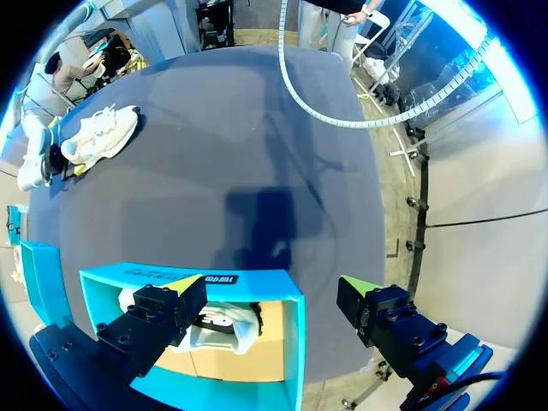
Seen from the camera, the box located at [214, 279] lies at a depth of 24 centimetres.
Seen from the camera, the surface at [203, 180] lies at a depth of 34 centimetres.
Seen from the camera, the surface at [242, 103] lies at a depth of 37 centimetres.
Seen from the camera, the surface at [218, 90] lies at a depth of 37 centimetres.
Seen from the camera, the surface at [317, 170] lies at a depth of 36 centimetres.
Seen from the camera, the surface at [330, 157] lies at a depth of 36 centimetres.
